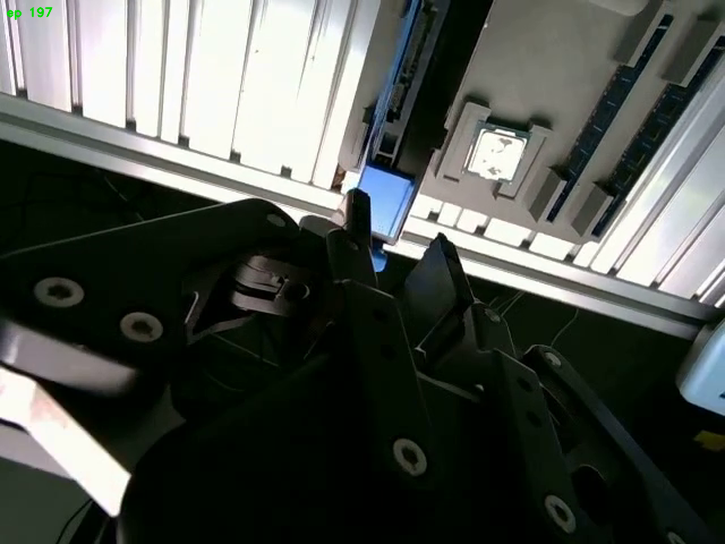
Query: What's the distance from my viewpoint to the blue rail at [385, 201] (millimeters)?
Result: 180 mm.
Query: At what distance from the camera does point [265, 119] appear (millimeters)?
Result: 323 mm.
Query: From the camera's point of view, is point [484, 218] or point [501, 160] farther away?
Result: Point [484, 218].
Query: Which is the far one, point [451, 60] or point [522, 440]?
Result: Point [451, 60].
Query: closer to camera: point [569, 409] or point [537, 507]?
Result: Point [537, 507].
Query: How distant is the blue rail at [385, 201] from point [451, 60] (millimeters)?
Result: 56 mm.
